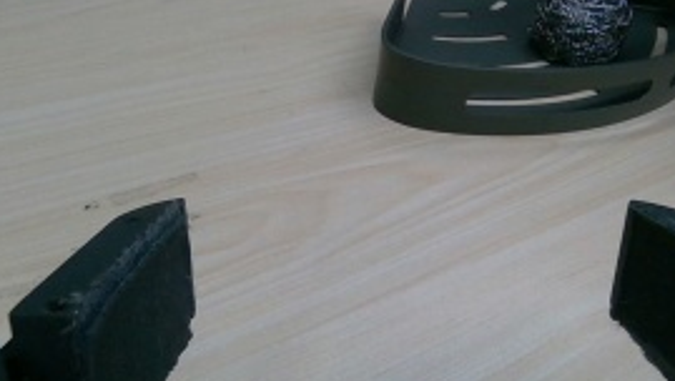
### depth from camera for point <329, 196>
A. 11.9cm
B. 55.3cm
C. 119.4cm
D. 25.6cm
D.

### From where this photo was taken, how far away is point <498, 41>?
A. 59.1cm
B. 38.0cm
B.

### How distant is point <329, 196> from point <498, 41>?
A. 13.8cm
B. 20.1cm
B.

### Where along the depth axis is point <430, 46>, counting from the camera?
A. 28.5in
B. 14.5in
B.

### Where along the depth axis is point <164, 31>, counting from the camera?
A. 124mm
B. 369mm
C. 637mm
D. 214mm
B.

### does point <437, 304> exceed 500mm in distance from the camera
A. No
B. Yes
A.

